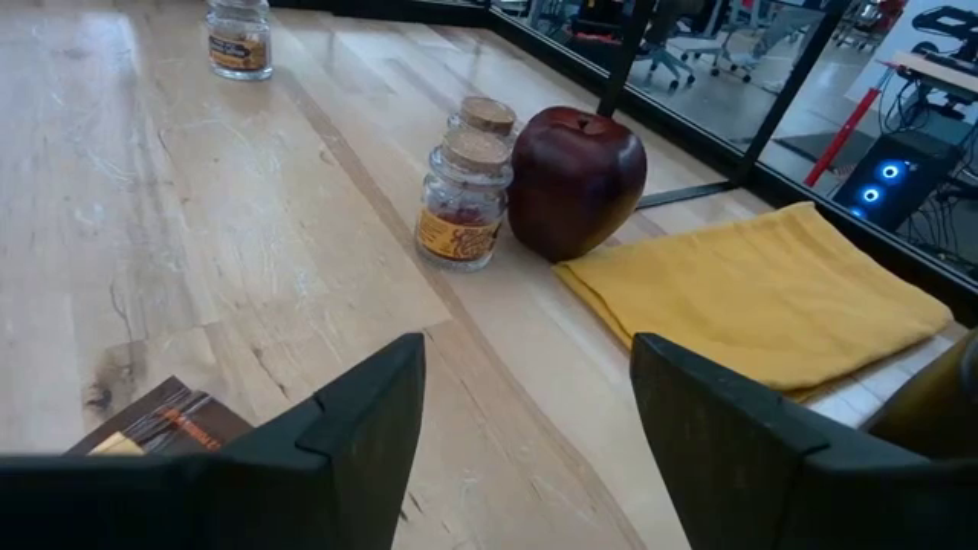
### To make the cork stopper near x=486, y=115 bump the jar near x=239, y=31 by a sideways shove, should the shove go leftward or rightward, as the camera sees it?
leftward

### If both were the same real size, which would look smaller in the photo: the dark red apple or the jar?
the jar

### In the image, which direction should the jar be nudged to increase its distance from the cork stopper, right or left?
left

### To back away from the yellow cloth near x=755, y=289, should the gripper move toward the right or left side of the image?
left

